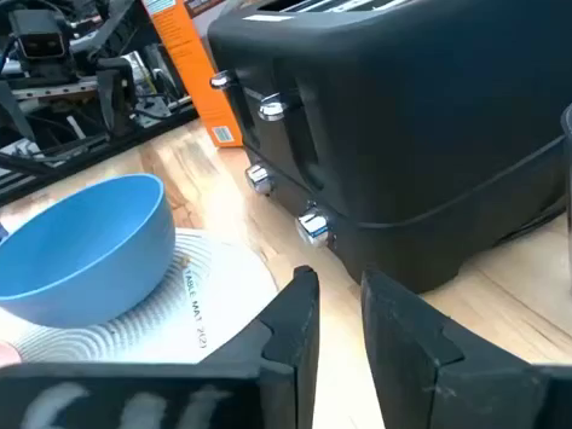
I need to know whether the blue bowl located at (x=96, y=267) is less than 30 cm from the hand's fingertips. yes
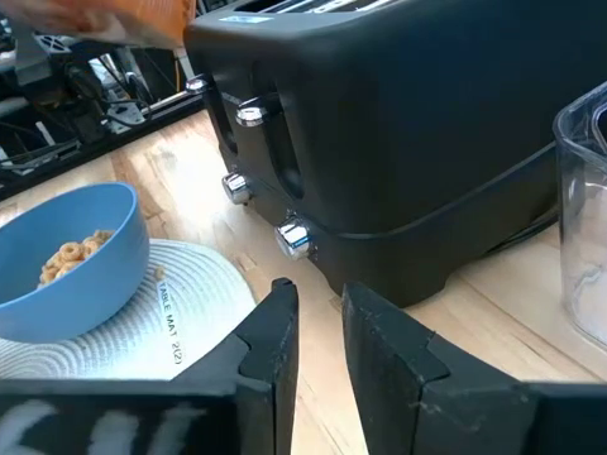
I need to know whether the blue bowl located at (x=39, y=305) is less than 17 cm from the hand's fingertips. no
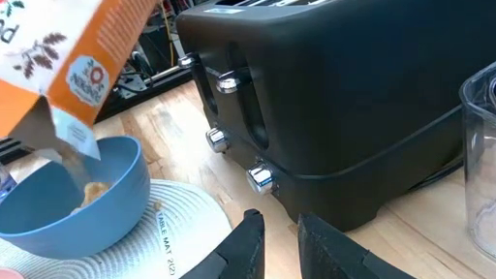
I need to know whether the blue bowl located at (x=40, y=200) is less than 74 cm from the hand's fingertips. yes
